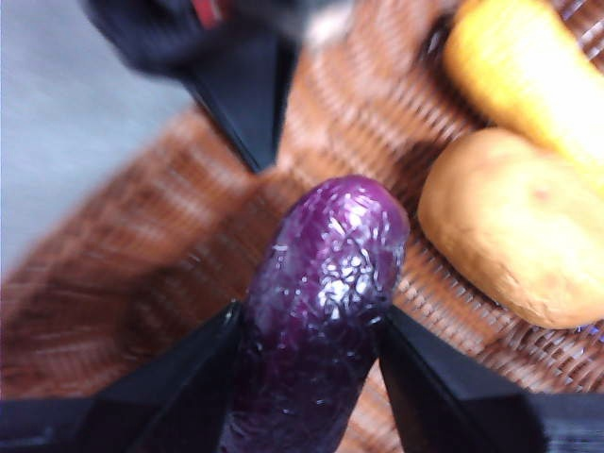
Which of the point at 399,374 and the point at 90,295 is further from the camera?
the point at 90,295

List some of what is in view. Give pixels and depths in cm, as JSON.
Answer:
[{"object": "orange-brown potato", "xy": [514, 232], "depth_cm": 15.7}, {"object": "dark purple eggplant", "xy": [325, 303], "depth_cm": 10.2}, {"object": "yellow corn cob", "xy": [514, 67], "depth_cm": 18.5}, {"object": "basket floor", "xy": [142, 282], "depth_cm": 19.8}]

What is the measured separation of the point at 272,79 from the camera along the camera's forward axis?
18.5cm

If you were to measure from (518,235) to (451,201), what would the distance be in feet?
0.091

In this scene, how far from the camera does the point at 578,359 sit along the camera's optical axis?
7.57 inches

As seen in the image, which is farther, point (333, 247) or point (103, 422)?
point (333, 247)

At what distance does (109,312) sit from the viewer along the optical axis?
192mm

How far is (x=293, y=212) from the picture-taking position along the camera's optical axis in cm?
11.0

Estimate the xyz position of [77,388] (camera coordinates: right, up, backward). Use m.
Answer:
(-0.094, -0.066, -0.176)

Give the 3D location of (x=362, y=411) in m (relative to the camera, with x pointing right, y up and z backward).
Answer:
(0.026, -0.089, -0.208)

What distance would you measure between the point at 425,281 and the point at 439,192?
49mm

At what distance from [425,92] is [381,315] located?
0.469ft

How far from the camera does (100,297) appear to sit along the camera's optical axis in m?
0.186

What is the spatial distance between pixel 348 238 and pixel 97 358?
143 millimetres

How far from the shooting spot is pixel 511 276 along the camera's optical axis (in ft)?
0.528

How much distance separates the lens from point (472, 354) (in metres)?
0.203

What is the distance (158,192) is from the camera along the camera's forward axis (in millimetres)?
186

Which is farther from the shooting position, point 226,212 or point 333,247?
point 226,212
